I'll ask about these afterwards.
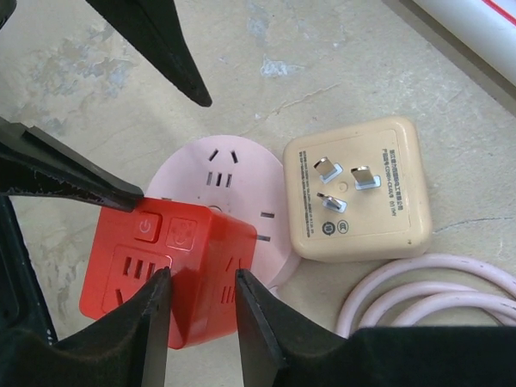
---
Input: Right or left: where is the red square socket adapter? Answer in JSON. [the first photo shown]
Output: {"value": "left"}
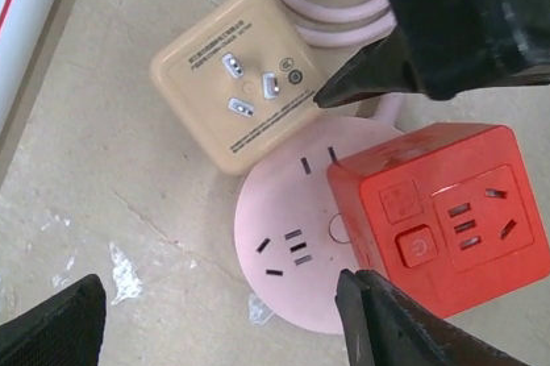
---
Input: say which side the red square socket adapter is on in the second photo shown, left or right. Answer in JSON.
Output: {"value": "right"}
